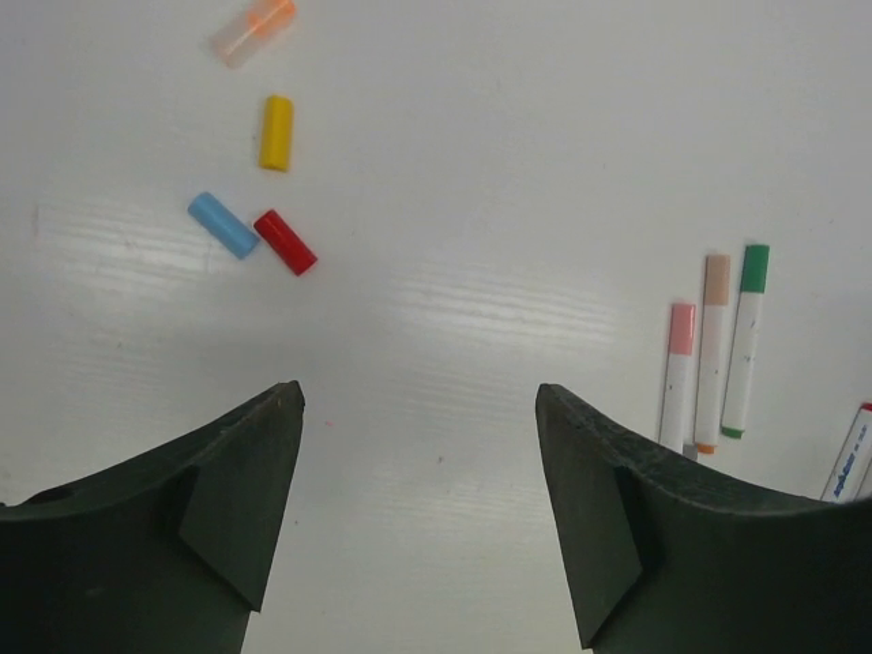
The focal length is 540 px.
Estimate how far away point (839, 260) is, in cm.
35.8
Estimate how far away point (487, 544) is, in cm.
28.9
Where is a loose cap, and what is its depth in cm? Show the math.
Position in the image: (282, 243)
Opposite edges: (261, 215), (308, 269)
Span in pixels = √((308 - 261)² + (269 - 215)²) = 72 px
Physical span ≈ 3.0 cm
Depth = focal length × physical span / span in pixels = 540 × 3.0 / 72 = 22.5 cm
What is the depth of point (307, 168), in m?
0.244
